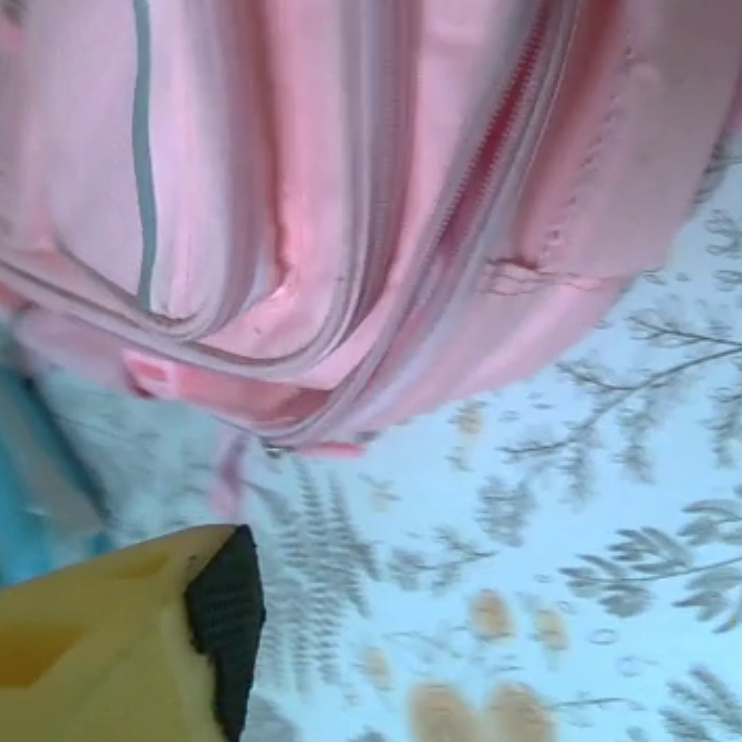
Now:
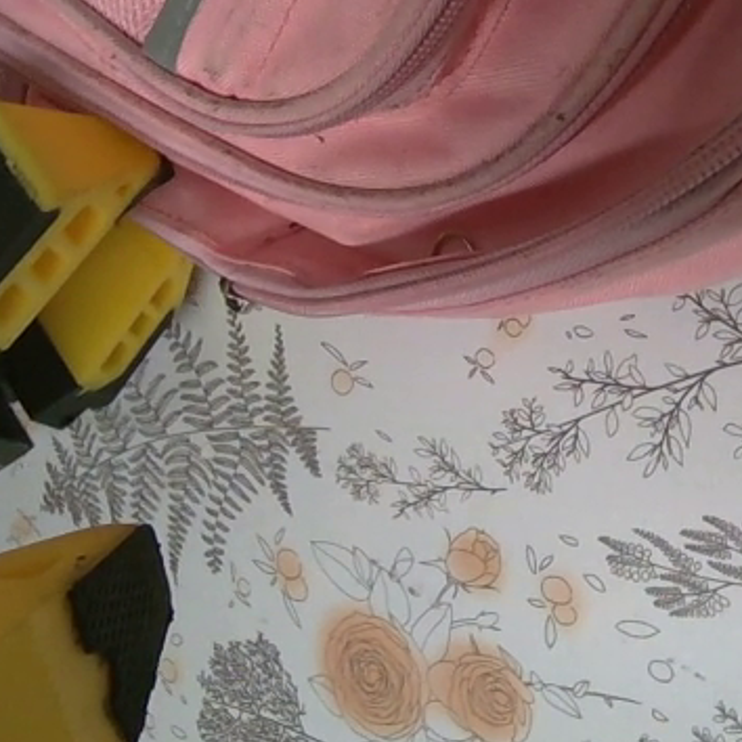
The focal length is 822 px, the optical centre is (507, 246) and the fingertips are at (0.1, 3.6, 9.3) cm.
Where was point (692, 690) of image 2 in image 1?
[650, 676]
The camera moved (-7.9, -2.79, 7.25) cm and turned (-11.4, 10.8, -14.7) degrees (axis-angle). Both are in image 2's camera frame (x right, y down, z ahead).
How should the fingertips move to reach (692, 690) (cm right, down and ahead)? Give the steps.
Same point in image 1: (650, 676)
Lens distortion: small
Without the rotation = (650, 676) rotated by (11.4, -10.8, 14.7) degrees = (406, 486)
Disparity in x = 406 − 692 = -286 px
Pixels from centre = 406 − 507 = -101 px
Depth = (focal length × move right − pixels from centre × move ahead) ÷ disparity = (822 × (-7.9) − (-101) × 7.25) ÷ (-286) = (-6493.8 − (-732.25)) ÷ (-286) = -5761.55 ÷ (-286) = 20.1 cm
Right of the camera ≈ 4.6 cm
Down from the camera ≈ 11.0 cm
From the fingertips = (right, down, depth) − fingertips = (4.6, 11.0, 20.1) − (0.1, 3.6, 9.3) = (4.5, 7.4, 10.8) cm
Would closing now pinch that exact spot? no
